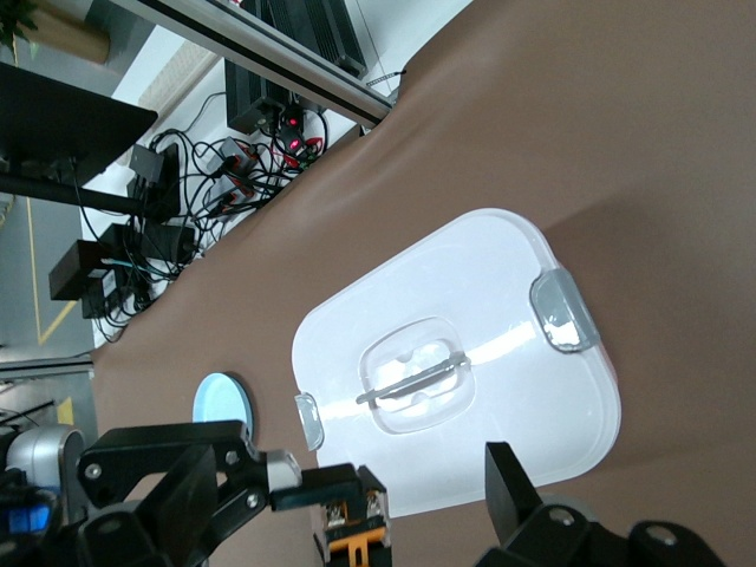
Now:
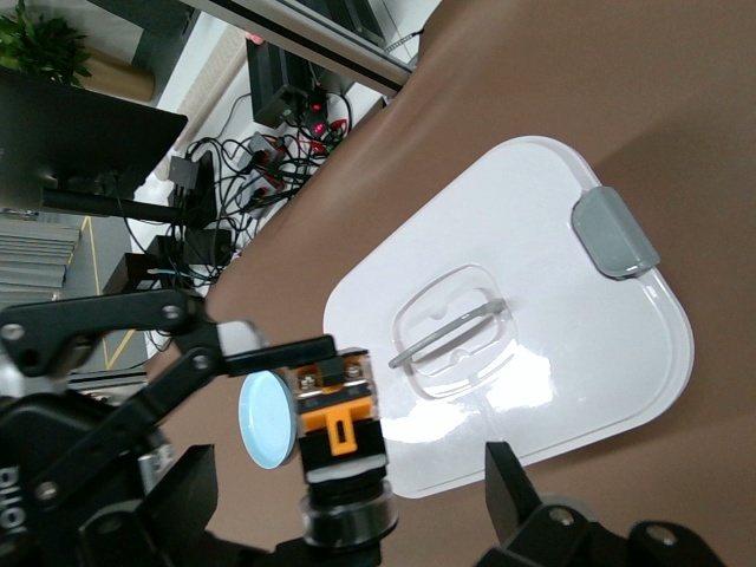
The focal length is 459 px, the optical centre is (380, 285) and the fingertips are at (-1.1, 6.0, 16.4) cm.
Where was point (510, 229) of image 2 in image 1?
[475, 292]
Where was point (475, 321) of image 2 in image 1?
[438, 372]
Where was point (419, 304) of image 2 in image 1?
[386, 344]
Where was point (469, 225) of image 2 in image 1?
[438, 280]
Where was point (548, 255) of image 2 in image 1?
[507, 321]
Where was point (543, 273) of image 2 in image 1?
[502, 336]
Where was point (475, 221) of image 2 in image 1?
[444, 278]
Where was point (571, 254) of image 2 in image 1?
[526, 324]
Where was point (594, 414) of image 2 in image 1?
[534, 465]
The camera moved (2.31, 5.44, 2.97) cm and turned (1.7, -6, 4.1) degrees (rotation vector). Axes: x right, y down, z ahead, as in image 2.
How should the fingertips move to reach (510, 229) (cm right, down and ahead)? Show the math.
Match in image 1: (475, 292)
Lens distortion: small
Without the rotation = (475, 292) rotated by (-1.7, 6, -4.1) degrees = (527, 297)
Parallax in y = 297 − 229 = 68 px
Pixels from centre = 297 − 285 = 12 px
Depth = (focal length × move down − pixels from centre × move ahead) ÷ parallax = (459 × 5.44 − 12 × 2.97) ÷ 68 = (2496.96 − 35.64) ÷ 68 = 2461.32 ÷ 68 = 36.2 cm
Right of the camera = (x − centre x) × depth ÷ focal length = (510 − 380) × 36.2 ÷ 459 = 10.3 cm
Down from the camera = (y − centre y) × depth ÷ focal length = (229 − 285) × 36.2 ÷ 459 = -4.4 cm
Offset = (right, down, depth) − fingertips = (10.3, -4.4, 36.2) − (-1.1, 6.0, 16.4) = (11.4, -10.4, 19.8) cm
Would closing now pinch that exact spot? no
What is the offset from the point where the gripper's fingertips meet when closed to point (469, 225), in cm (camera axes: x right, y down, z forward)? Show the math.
Match in image 1: (438, 280)
Lens distortion: small
Without the rotation = (438, 280) rotated by (-1.7, 6, -4.1) degrees = (488, 288)
Parallax in y = 288 − 225 = 63 px
Pixels from centre = 288 − 285 = 3 px
Depth = (focal length × move down − pixels from centre × move ahead) ÷ parallax = (459 × 5.44 − 3 × 2.97) ÷ 63 = (2496.96 − 8.91) ÷ 63 = 2488.05 ÷ 63 = 39.5 cm
Right of the camera = (x − centre x) × depth ÷ focal length = (469 − 380) × 39.5 ÷ 459 = 7.7 cm
Down from the camera = (y − centre y) × depth ÷ focal length = (225 − 285) × 39.5 ÷ 459 = -5.2 cm
Offset = (right, down, depth) − fingertips = (7.7, -5.2, 39.5) − (-1.1, 6.0, 16.4) = (8.8, -11.2, 23.1) cm
Would closing now pinch that exact spot? no
